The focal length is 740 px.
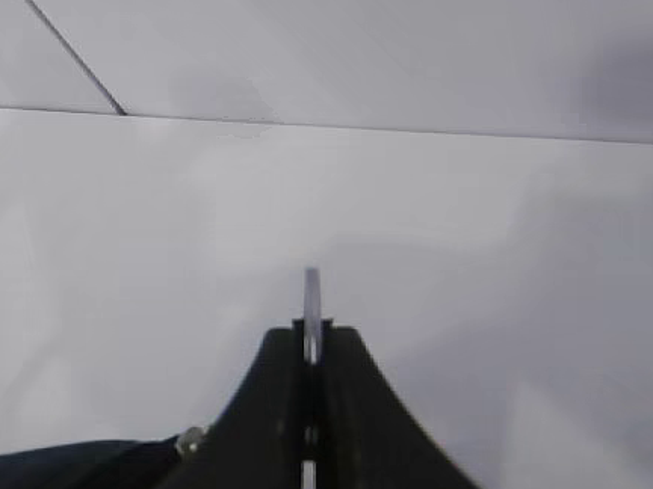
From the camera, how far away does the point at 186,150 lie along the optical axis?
427mm

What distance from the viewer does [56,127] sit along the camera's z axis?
0.507 metres

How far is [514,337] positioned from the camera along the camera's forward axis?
10.60 inches

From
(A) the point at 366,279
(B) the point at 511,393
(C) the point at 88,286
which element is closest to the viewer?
(B) the point at 511,393

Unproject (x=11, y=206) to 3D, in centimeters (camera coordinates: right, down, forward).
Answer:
(-20.0, -2.5, 46.9)

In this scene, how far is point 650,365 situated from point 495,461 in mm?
59

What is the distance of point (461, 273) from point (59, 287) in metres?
0.221

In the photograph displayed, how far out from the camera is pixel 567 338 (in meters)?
0.261

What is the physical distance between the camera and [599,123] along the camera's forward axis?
296 millimetres

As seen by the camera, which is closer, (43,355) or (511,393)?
(511,393)

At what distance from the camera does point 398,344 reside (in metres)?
0.288

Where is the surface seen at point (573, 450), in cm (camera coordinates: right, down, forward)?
(7.7, 6.4, 23.7)

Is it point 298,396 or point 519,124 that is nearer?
point 298,396

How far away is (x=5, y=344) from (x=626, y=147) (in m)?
0.313

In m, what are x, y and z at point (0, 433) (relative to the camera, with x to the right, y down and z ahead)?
(-0.150, 0.087, 0.345)

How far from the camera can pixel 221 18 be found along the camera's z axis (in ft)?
1.144

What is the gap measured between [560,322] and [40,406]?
0.770 ft

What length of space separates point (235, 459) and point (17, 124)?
514mm

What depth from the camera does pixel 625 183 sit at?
289mm

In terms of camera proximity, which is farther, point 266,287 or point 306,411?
point 266,287

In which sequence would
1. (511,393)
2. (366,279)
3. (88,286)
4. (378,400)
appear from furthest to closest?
(88,286)
(366,279)
(511,393)
(378,400)

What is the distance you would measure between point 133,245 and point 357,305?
5.73 inches

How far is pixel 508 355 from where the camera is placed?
0.872ft
